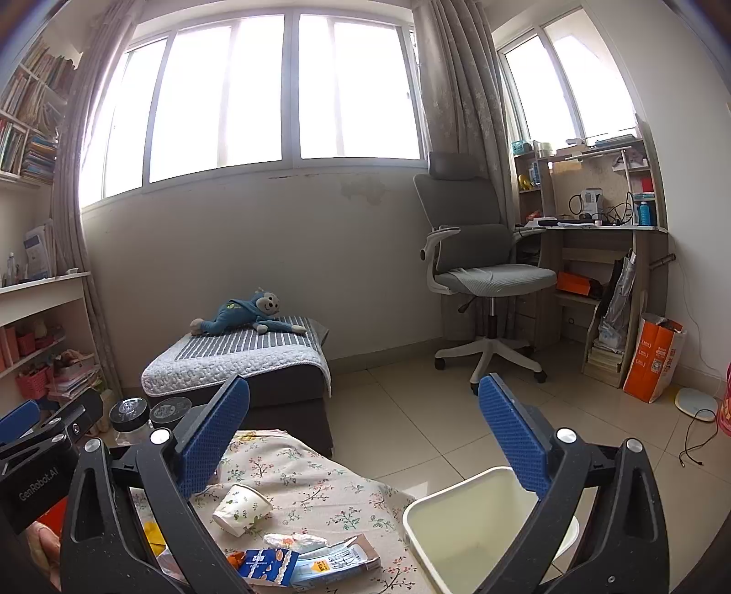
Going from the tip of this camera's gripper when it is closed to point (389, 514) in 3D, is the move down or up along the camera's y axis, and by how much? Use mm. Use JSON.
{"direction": "down", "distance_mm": 300}

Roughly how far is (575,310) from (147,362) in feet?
7.975

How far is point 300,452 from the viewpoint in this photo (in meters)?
0.520

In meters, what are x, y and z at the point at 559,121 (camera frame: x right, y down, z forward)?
(1.247, -1.138, 1.215)

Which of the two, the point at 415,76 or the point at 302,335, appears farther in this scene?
the point at 415,76

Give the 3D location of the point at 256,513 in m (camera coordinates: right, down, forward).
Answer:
(-0.162, 0.321, 0.306)

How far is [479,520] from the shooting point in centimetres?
38.2

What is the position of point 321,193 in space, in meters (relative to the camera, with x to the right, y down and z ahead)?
(-0.210, -0.502, 1.276)

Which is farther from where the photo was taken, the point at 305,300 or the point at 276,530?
the point at 305,300

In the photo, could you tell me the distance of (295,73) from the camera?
1110mm

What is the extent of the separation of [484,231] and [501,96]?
0.937 meters

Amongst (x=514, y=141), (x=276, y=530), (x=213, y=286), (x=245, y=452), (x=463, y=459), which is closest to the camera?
(x=276, y=530)

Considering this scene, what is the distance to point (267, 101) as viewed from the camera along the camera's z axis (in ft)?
3.693

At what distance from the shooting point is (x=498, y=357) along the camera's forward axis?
54.40 inches

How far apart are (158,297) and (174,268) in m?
0.170

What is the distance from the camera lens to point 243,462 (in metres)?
0.449

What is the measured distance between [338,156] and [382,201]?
32.1cm

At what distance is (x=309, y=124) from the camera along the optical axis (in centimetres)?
122.1

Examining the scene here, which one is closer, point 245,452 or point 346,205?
point 245,452

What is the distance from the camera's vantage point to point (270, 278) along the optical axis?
1259 mm

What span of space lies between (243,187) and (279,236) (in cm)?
30.3

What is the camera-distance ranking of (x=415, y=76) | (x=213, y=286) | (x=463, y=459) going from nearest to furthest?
(x=463, y=459) < (x=213, y=286) < (x=415, y=76)

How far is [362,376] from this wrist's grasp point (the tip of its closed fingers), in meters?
1.299

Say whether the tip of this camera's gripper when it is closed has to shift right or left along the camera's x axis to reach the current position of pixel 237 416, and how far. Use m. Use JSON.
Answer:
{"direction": "left", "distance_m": 0.053}

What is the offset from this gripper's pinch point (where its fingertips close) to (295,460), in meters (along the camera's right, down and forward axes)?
(-0.138, 0.282, 0.347)

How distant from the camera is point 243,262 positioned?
1.208 meters

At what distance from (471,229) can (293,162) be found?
917 mm
